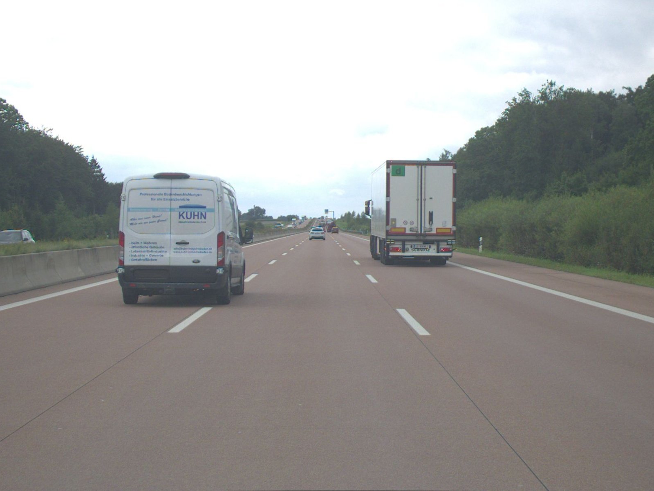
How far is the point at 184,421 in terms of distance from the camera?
10795 millimetres

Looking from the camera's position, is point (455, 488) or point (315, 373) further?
point (315, 373)

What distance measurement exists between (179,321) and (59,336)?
3167 mm

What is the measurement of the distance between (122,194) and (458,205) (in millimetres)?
28430

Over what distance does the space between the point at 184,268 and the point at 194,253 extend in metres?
0.30

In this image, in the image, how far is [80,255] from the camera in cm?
3784

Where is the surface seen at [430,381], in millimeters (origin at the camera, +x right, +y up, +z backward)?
(1024, -1333, -13844)

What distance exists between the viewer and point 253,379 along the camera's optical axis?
45.0 ft

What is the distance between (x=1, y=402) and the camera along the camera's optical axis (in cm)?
1189

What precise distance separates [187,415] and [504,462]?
317cm

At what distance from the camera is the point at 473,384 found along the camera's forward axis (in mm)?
13439

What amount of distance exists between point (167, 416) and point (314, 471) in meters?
2.67

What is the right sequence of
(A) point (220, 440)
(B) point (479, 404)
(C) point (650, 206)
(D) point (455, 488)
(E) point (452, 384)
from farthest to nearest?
1. (C) point (650, 206)
2. (E) point (452, 384)
3. (B) point (479, 404)
4. (A) point (220, 440)
5. (D) point (455, 488)

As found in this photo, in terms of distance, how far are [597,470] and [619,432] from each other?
5.19 ft

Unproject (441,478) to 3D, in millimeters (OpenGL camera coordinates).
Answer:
(695, -1397, -8481)

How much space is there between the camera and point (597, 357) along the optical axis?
53.0ft

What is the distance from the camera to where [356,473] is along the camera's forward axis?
861 cm

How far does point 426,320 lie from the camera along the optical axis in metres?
22.0

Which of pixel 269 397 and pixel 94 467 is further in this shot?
pixel 269 397

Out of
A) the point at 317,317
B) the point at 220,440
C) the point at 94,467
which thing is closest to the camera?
the point at 94,467

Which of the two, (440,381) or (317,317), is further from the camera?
(317,317)

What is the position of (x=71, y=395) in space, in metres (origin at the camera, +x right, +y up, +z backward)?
(-2.27, -1.31, -12.44)

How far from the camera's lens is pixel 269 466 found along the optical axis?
28.9 ft
